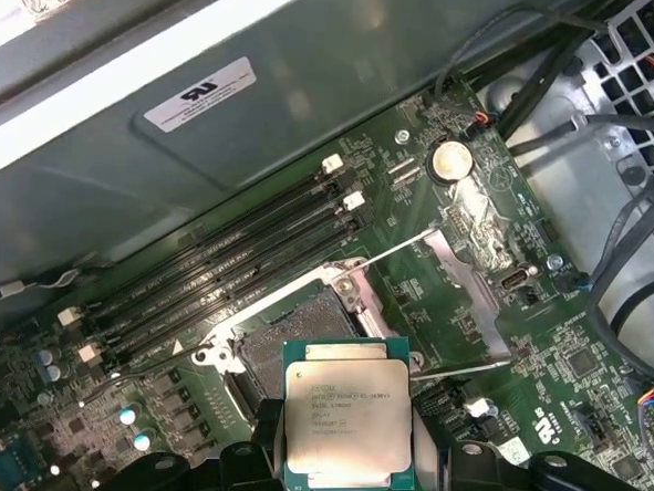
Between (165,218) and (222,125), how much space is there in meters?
0.077

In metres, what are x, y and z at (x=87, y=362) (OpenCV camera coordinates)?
(-0.124, 0.060, 0.223)

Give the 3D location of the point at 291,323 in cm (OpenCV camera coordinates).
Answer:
(-1.8, 4.0, 22.2)

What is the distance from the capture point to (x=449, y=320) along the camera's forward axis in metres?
0.225

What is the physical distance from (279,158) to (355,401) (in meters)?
0.122

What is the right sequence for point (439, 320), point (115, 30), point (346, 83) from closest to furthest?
1. point (115, 30)
2. point (346, 83)
3. point (439, 320)

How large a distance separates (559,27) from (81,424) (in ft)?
1.079

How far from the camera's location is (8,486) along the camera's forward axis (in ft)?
0.697

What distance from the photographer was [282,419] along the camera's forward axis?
14.4 cm

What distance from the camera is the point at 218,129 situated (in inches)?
5.64

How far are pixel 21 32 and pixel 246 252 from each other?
155mm

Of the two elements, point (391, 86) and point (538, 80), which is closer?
point (391, 86)

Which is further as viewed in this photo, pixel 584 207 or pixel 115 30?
pixel 584 207

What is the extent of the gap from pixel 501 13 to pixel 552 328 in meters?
0.152

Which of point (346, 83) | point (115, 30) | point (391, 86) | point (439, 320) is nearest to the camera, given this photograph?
point (115, 30)

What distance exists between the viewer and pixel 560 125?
242 mm

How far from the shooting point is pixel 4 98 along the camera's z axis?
77 mm

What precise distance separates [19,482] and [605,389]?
0.301 m

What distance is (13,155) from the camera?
7.8cm

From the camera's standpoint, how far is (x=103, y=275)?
225mm

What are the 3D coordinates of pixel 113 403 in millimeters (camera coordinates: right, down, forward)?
(-111, 82, 224)

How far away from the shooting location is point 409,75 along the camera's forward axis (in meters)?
0.203

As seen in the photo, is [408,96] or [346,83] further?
[408,96]
